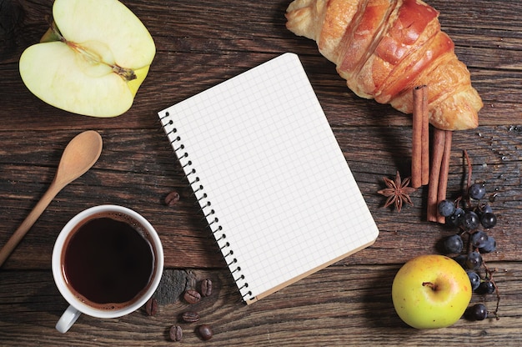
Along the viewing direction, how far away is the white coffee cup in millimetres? About 682 mm.
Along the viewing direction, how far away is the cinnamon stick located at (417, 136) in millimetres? About 704 mm.
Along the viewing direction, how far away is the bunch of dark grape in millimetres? About 723 mm.
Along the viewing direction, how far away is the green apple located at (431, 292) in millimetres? About 690 mm.
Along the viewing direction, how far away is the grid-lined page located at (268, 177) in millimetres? About 711 mm.
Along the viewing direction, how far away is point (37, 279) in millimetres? About 715 mm.
